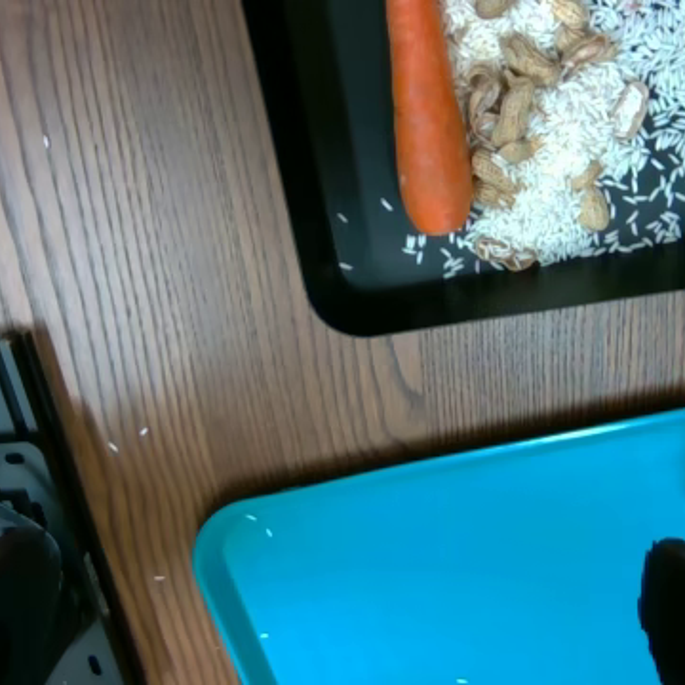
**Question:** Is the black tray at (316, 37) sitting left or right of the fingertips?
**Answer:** left

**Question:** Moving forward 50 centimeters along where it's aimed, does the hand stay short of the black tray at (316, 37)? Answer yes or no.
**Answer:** No

